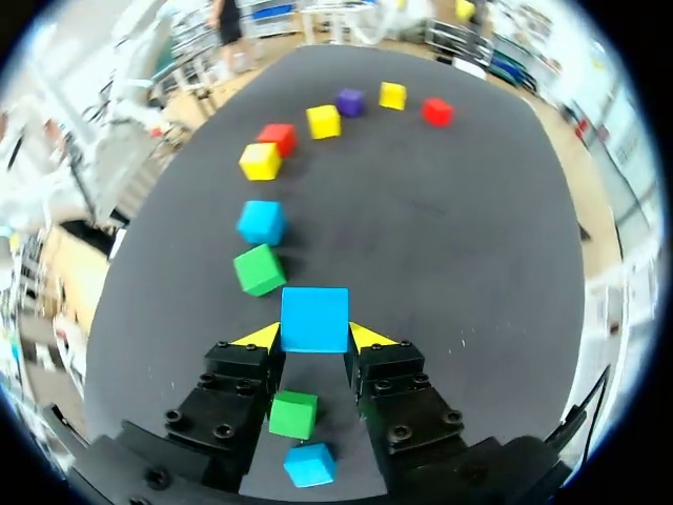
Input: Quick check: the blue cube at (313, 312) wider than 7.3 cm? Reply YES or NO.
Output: NO.
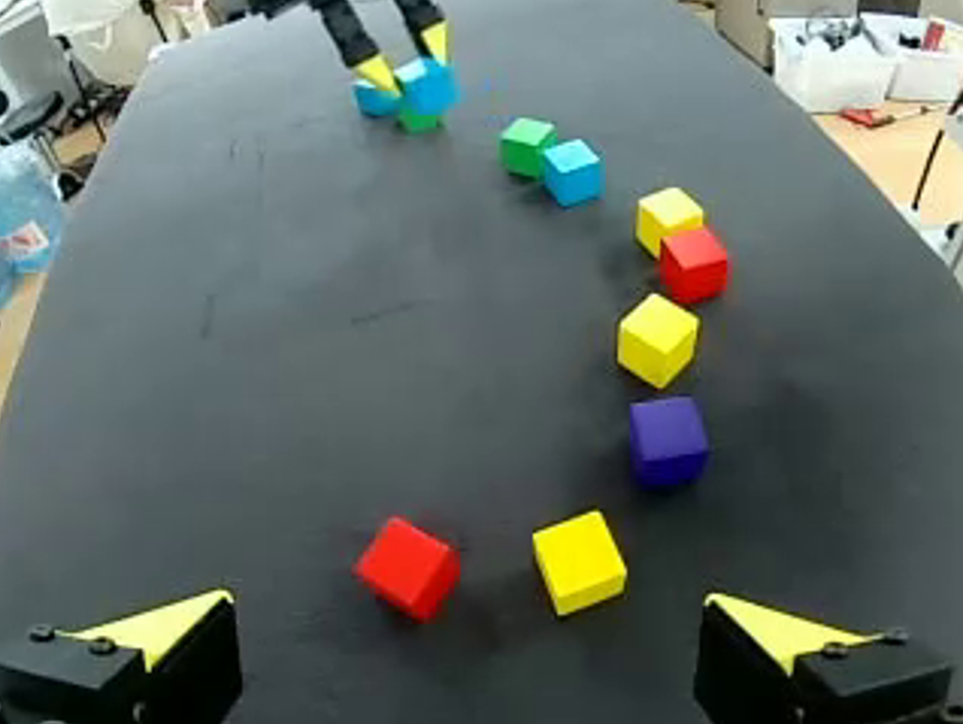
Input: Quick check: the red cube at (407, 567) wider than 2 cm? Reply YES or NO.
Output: YES.
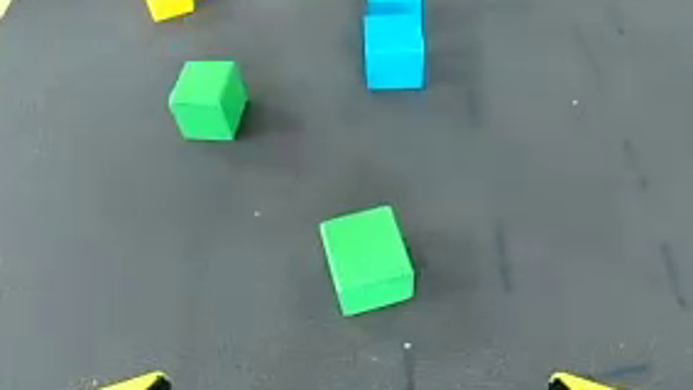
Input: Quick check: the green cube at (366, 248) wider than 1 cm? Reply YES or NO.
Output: YES.
